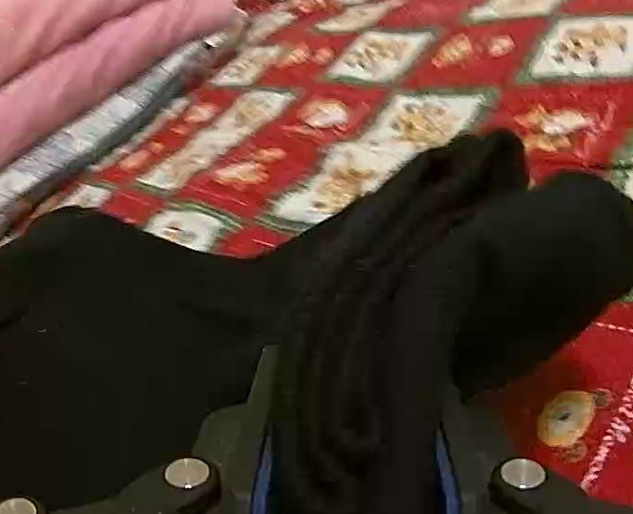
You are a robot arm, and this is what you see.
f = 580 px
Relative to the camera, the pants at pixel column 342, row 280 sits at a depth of 5 in.
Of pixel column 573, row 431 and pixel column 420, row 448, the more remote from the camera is pixel column 573, row 431.
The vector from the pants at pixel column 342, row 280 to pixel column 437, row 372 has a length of 1 in.
